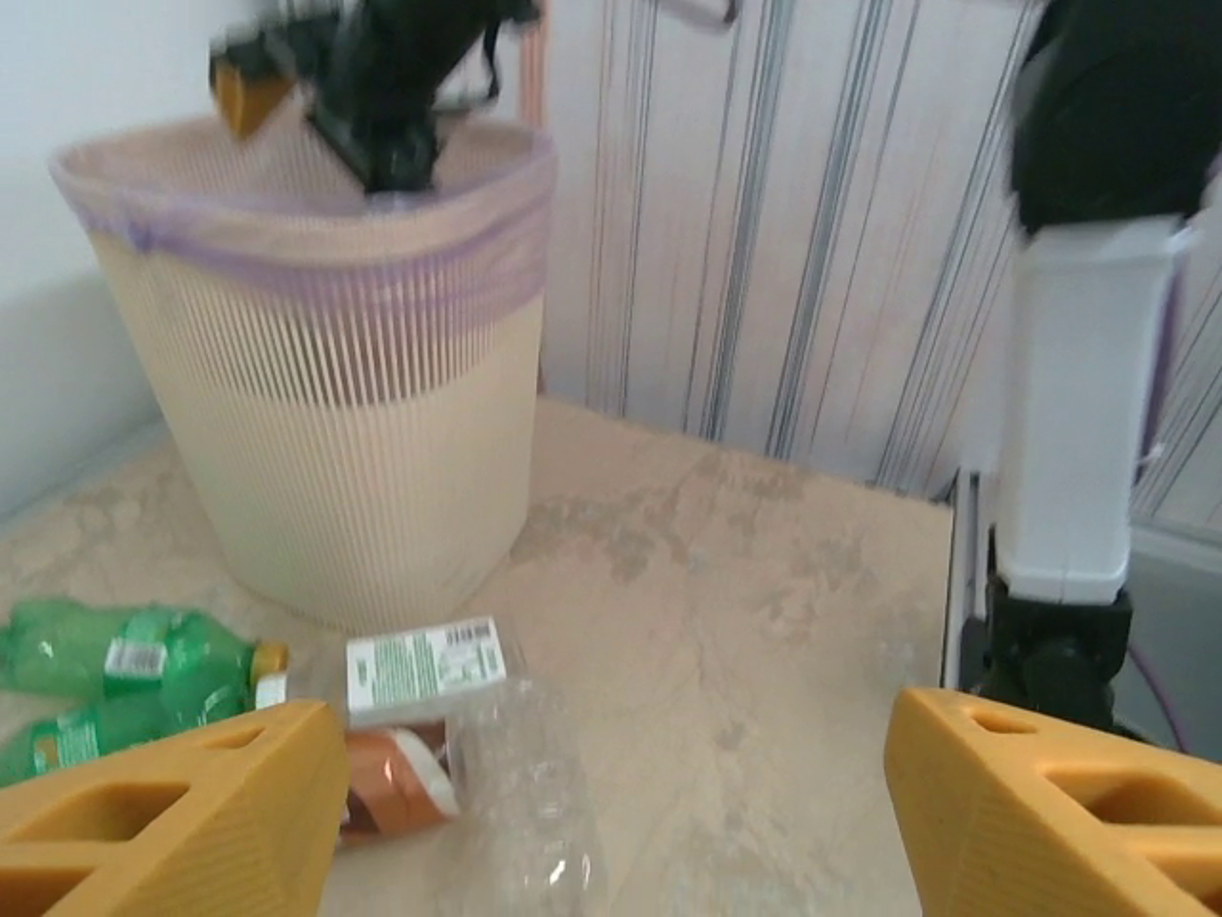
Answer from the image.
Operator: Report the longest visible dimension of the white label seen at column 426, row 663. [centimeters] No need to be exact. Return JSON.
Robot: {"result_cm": 9}
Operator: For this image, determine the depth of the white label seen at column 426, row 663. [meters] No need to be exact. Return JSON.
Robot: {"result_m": 0.45}
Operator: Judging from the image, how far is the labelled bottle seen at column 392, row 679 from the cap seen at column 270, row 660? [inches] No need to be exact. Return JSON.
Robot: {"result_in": 3}
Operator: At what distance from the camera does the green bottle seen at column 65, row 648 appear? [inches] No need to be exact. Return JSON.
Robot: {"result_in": 17}
